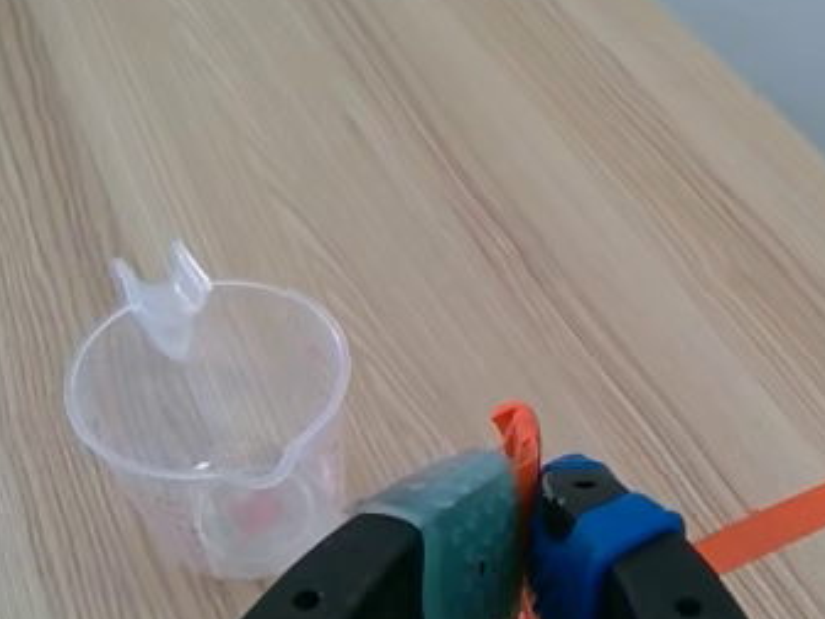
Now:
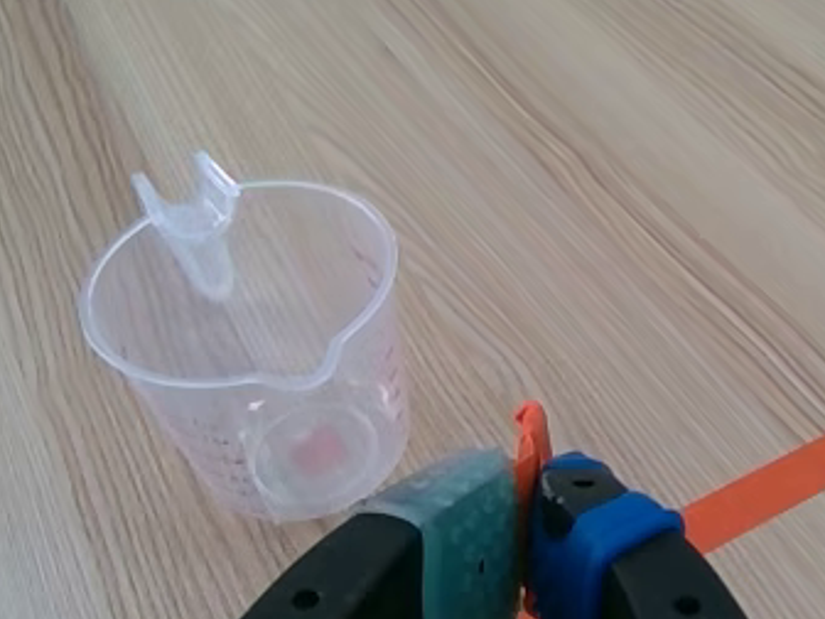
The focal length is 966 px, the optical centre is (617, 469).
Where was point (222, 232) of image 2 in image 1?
[190, 316]
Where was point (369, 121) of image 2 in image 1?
[327, 190]
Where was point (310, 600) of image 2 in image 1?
on the gripper
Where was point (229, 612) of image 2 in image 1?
out of view
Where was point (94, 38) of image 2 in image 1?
[67, 70]
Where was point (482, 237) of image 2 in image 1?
[422, 317]
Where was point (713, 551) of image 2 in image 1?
out of view
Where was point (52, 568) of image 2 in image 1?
[6, 601]
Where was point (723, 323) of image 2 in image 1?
[629, 422]
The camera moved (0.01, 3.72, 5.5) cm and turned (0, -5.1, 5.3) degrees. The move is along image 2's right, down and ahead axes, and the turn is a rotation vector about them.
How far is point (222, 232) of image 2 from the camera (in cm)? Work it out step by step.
Same point in image 1: (190, 316)
Lens distortion: small
Without the rotation = (190, 316) rotated by (0, 5.1, -5.3) degrees = (277, 356)
Disparity in y = 356 - 232 = 124 px
Pixels from centre = 356 - 469 = -113 px
Depth = (focal length * move down - pixels from centre * move ahead) / disparity = (966 * 3.72 - (-113) * 5.5) / 124 = (3593.52 - (-621.5)) / 124 = 4215.02 / 124 = 34.0 cm
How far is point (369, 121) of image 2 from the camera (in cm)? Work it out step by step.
Same point in image 1: (327, 190)
Lens distortion: small
Without the rotation = (327, 190) rotated by (0, 5.1, -5.3) degrees = (395, 220)
Disparity in y = 220 - 121 = 99 px
Pixels from centre = 220 - 469 = -249 px
Depth = (focal length * move down - pixels from centre * move ahead) / disparity = (966 * 3.72 - (-249) * 5.5) / 99 = (3593.52 - (-1369.5)) / 99 = 4963.02 / 99 = 50.1 cm
